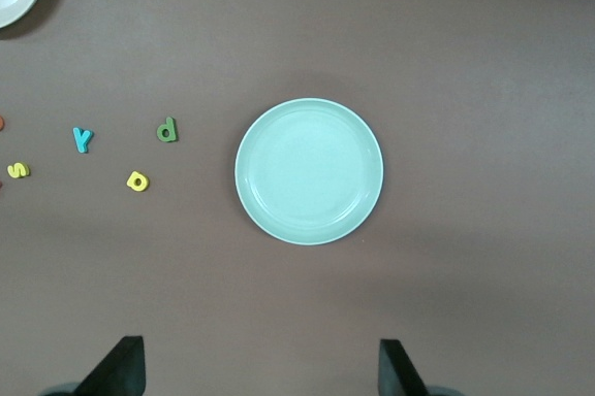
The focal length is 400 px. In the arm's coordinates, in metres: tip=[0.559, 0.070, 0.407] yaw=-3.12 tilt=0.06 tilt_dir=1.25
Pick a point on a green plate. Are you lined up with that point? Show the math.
Green plate: pixel (308, 170)
Where the gripper would land: (287, 195)
Error right in the image ≈ 0.030 m
Error up in the image ≈ 0.034 m
Image right, in the arm's axes = (cos(yaw), sin(yaw)) = (cos(-3.12), sin(-3.12)) = (-1.000, -0.022)
Image up, in the arm's axes = (-sin(yaw), cos(yaw)) = (0.022, -1.000)
Move = error right · image right + error up · image up = 0.030 · (-1.000, -0.022) + 0.034 · (0.022, -1.000) = (-0.029, -0.035) m
New position = tip + move = (0.559, 0.070) + (-0.029, -0.035) = (0.530, 0.035) m
Distance to move = √((-0.029)² + (-0.035)²) = 0.045 m
Lined up (within 0.02 m)? 0.045 ≥ 0.02, so no
